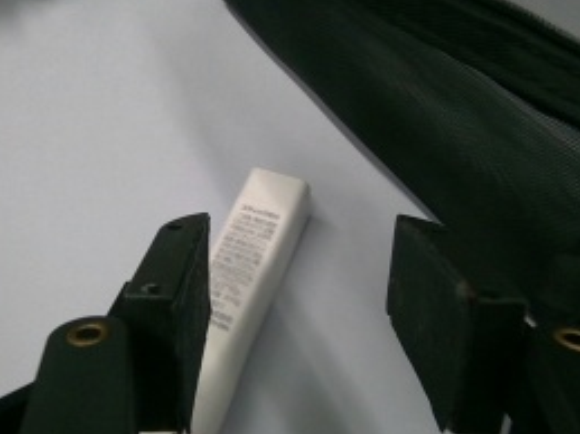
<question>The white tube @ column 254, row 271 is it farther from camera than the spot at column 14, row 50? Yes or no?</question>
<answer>no</answer>
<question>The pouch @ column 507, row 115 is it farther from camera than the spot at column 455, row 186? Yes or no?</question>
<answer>no</answer>
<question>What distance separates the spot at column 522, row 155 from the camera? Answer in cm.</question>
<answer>10.9 centimetres</answer>
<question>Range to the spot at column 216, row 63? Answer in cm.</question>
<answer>20.6 centimetres</answer>
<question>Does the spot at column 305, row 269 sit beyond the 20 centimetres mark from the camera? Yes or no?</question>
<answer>no</answer>
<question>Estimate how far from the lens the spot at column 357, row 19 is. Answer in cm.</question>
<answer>12.3 centimetres</answer>
